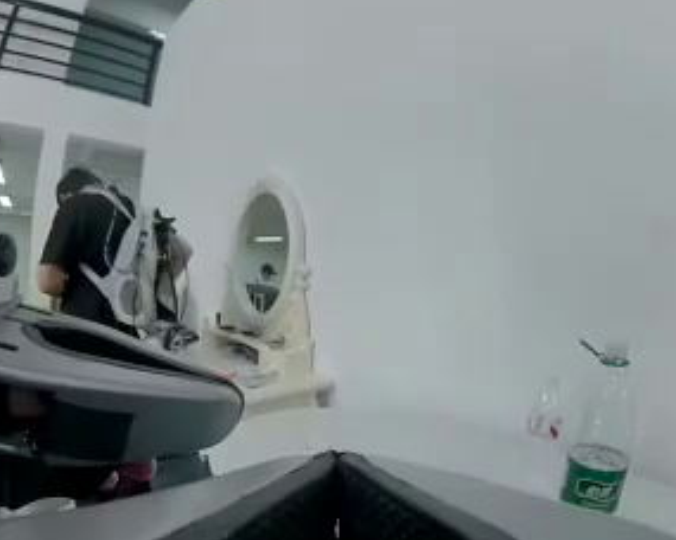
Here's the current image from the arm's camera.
Prompt: Order the spot at pixel x=141, y=81 and the spot at pixel x=46, y=67 by distance to the camera: which is closest?
Response: The spot at pixel x=46, y=67 is in front.

Prompt: How much distance separates the camera from the spot at pixel x=617, y=166?
Response: The depth is 0.69 metres.

Prompt: Does the camera see the spot at pixel x=141, y=117 from a shorter distance than the spot at pixel x=646, y=242? (Y/N)
Response: N

Prompt: Determine whether the spot at pixel x=231, y=110 or the spot at pixel x=587, y=358 is closer to the camera.
Response: The spot at pixel x=587, y=358 is closest.

Prompt: What is the Euclidean distance between the spot at pixel x=587, y=358 and the spot at pixel x=231, y=110?
Response: My estimate is 1.99 metres.

Prompt: How far is the spot at pixel x=141, y=81 from the spot at pixel x=617, y=166?
Response: Straight line: 3.78 metres.

